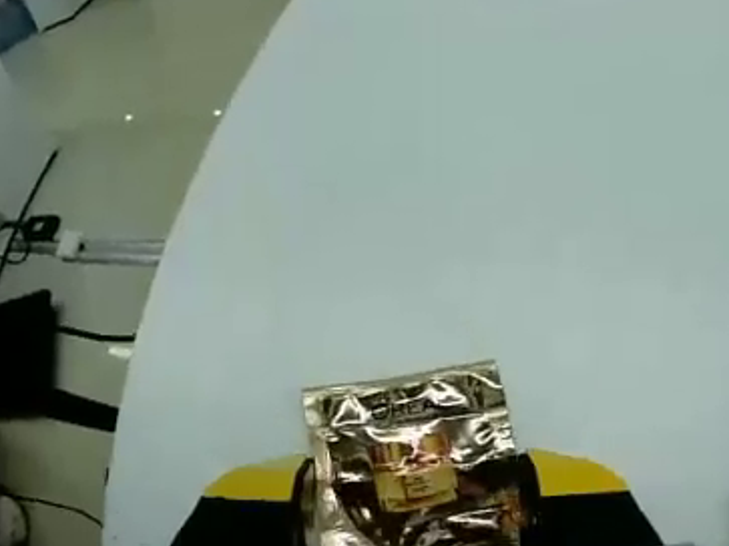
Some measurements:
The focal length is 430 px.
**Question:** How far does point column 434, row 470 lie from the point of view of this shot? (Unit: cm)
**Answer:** 11.9 cm.

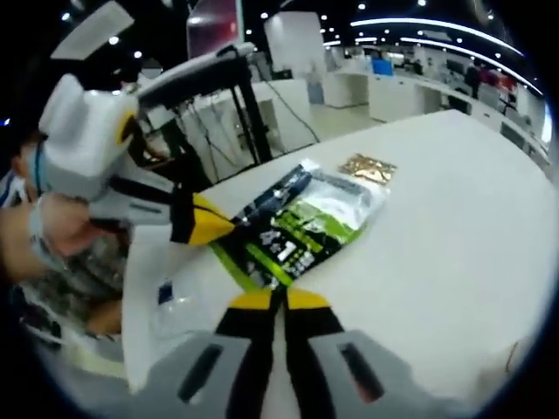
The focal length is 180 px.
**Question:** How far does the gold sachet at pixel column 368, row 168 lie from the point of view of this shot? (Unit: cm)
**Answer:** 21.2 cm.

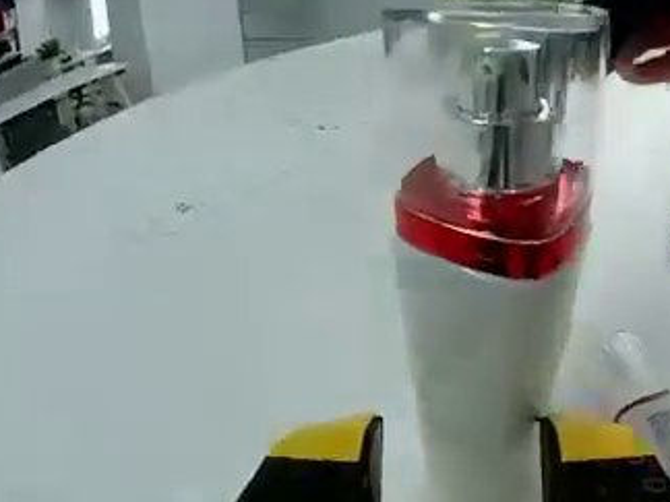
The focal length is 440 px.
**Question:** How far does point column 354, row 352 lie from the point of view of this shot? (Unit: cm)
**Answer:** 22.5 cm.

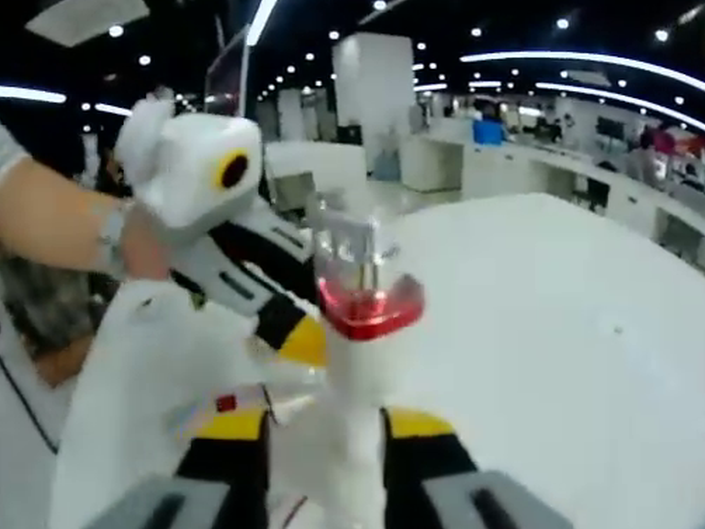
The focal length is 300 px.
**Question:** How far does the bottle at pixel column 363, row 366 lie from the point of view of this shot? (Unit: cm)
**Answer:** 11.1 cm.

